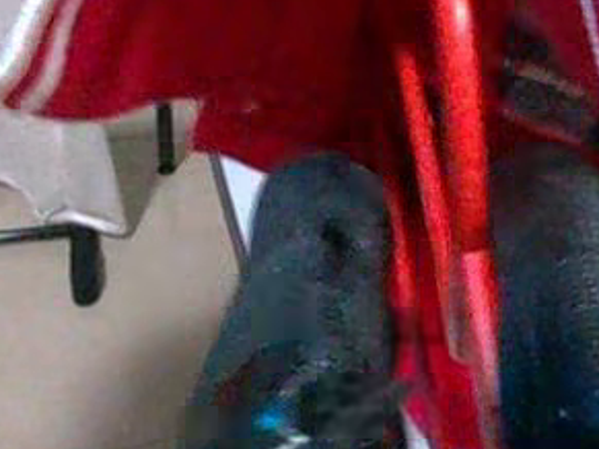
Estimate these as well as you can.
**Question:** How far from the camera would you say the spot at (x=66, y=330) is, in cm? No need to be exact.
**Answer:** 108 cm

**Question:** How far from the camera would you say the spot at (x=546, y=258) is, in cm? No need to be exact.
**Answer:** 7 cm

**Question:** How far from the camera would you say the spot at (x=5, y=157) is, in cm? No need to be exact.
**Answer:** 115 cm

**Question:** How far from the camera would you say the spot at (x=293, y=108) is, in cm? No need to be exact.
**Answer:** 15 cm

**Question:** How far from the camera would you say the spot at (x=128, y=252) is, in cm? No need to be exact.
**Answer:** 116 cm

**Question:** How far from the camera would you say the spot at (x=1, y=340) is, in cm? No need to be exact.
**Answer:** 106 cm

